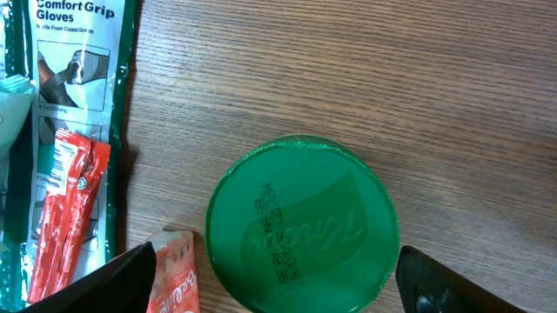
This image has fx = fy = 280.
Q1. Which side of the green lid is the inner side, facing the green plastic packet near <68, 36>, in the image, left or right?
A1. left

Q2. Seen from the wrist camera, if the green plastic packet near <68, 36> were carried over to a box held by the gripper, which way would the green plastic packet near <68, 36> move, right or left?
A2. right

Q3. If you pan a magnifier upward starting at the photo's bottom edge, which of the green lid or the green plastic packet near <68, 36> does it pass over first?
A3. the green lid

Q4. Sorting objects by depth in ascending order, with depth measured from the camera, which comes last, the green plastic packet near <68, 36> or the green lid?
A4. the green plastic packet

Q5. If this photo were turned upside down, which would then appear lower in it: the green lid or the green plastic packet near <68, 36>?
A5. the green plastic packet

